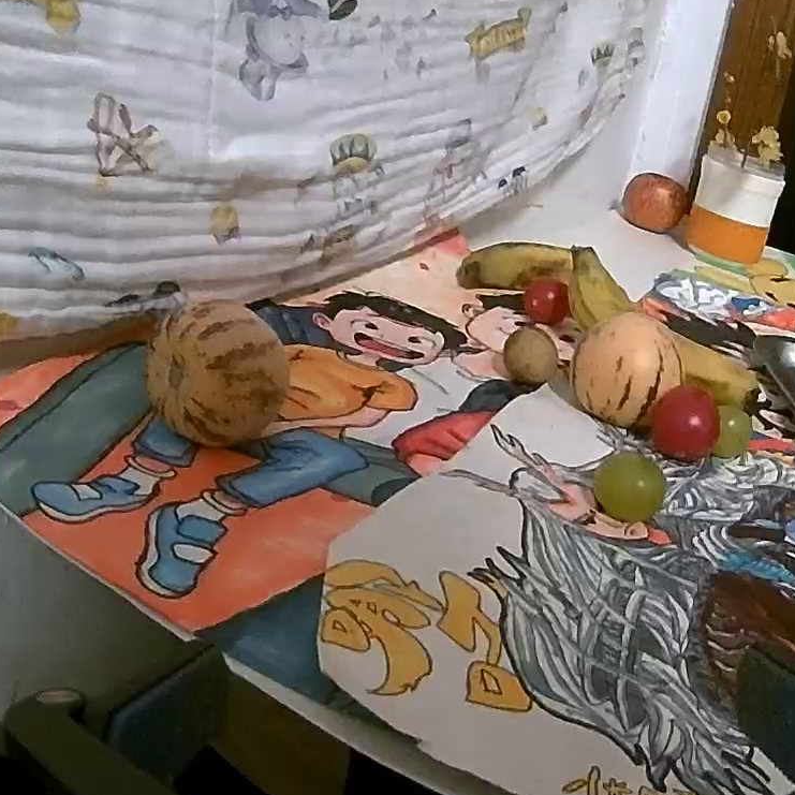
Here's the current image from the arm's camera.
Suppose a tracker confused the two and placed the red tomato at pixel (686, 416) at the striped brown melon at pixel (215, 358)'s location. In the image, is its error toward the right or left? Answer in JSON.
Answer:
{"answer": "left"}
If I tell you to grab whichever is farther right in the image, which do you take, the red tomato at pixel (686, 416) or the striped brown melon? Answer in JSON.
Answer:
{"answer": "the red tomato"}
